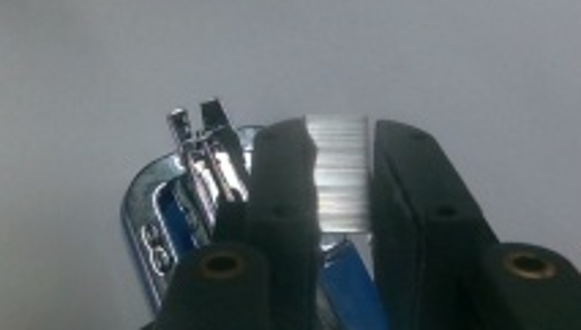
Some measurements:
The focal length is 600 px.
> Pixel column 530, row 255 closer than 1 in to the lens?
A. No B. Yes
A.
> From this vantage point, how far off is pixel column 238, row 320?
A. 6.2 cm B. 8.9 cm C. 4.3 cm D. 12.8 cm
A.
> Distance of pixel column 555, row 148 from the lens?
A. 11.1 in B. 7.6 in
B.
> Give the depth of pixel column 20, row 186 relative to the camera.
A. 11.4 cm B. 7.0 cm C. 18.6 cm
C.
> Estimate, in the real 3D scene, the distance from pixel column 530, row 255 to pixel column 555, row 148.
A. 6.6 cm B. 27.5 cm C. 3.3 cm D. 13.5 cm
D.
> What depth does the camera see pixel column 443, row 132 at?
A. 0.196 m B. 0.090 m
A.
